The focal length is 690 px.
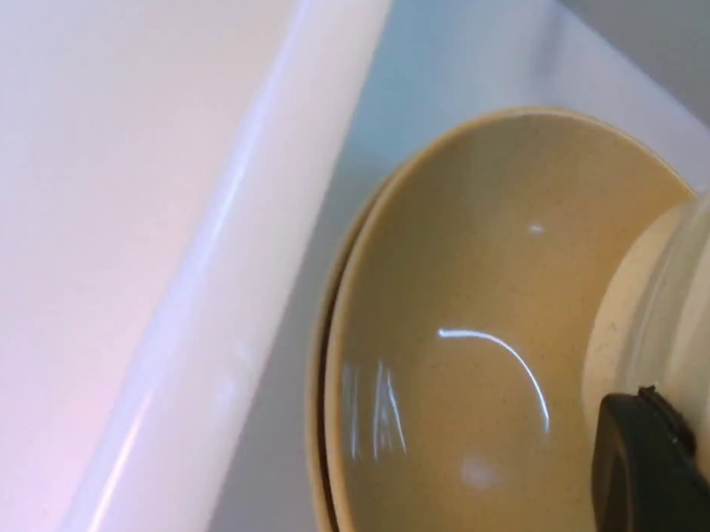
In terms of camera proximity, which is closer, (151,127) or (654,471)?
(654,471)

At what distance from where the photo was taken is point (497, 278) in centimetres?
29.5

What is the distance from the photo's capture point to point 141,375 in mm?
277

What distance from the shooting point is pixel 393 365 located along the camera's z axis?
0.267 meters

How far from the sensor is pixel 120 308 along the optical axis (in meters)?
0.282

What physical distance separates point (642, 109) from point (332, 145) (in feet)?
0.855

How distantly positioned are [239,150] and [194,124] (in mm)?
22

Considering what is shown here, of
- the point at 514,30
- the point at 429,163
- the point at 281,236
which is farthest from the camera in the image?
the point at 514,30

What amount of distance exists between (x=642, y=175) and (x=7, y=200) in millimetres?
255

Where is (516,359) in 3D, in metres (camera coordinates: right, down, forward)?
(0.072, 0.042, 0.302)

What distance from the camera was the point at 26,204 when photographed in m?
0.277

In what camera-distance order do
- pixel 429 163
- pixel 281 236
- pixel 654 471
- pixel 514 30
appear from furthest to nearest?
pixel 514 30 → pixel 281 236 → pixel 429 163 → pixel 654 471

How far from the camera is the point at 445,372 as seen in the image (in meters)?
0.284

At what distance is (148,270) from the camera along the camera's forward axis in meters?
0.291

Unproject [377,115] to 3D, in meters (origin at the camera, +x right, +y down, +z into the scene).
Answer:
(0.012, -0.080, 0.366)

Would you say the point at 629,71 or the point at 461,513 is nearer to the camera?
the point at 461,513

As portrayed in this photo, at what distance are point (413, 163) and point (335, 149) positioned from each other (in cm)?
11.6

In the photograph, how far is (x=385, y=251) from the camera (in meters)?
0.246

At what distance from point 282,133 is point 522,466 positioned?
7.45 inches

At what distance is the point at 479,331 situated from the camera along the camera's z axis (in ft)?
0.970

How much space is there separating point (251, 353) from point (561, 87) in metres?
0.284

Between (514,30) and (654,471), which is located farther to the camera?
(514,30)

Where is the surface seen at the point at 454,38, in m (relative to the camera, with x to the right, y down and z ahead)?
(0.060, -0.137, 0.411)
